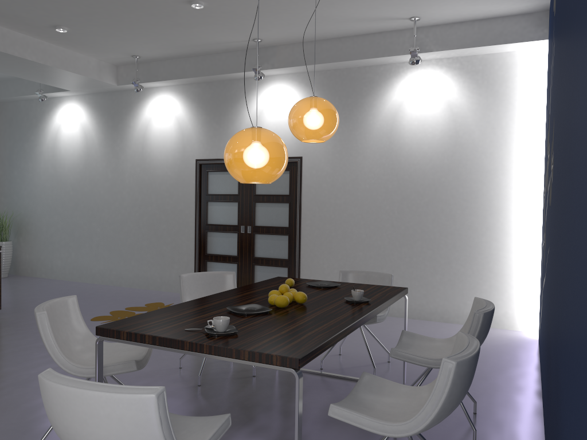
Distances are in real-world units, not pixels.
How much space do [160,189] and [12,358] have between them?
12.8ft

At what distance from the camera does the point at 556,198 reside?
268 cm

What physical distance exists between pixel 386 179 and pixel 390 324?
1810 millimetres

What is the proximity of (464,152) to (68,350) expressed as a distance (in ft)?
15.7

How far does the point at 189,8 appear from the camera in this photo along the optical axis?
18.0 feet

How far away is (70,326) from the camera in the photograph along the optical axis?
3178mm

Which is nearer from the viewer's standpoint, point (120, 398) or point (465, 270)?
point (120, 398)

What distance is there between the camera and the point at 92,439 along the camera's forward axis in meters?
1.70

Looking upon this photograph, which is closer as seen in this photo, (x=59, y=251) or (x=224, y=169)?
(x=224, y=169)

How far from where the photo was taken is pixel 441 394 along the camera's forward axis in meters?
2.07

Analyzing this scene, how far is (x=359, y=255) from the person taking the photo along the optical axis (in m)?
6.62

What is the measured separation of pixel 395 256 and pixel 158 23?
401 cm

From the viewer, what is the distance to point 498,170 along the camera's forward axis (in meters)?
5.89

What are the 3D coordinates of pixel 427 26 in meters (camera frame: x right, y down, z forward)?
(1.56, -2.25, 5.90)

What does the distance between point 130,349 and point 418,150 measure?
434 cm

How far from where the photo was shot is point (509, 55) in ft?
19.1

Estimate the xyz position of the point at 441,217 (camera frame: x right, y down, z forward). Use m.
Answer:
(1.79, -0.02, 6.18)

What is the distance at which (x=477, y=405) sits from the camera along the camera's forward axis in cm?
362

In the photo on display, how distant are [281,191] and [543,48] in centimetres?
363

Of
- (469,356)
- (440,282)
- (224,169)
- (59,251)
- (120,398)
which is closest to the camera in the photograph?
(120,398)

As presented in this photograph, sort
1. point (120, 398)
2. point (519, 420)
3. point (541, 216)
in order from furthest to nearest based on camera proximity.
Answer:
1. point (541, 216)
2. point (519, 420)
3. point (120, 398)

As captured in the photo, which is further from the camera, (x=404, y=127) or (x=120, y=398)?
(x=404, y=127)

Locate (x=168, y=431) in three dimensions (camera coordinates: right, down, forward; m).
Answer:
(-0.42, 0.71, 1.71)
